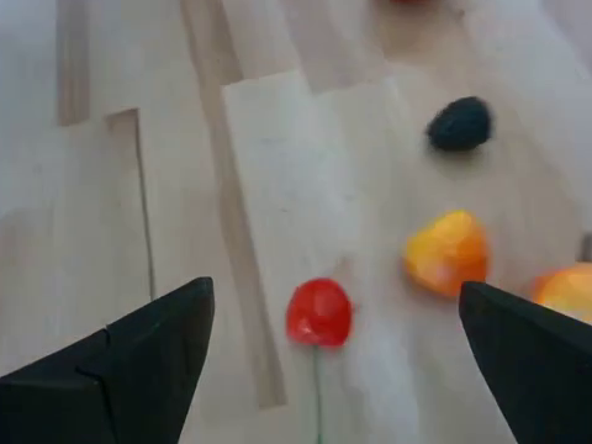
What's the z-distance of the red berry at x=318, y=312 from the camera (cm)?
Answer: 13.7 cm
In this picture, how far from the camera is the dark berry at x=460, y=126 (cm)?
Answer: 16.6 cm
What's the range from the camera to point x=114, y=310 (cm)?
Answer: 16.3 cm
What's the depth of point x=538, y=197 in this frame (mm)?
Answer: 167 mm
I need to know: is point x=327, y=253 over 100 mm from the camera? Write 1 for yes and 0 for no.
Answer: 1
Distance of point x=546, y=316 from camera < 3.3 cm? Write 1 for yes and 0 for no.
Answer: 0
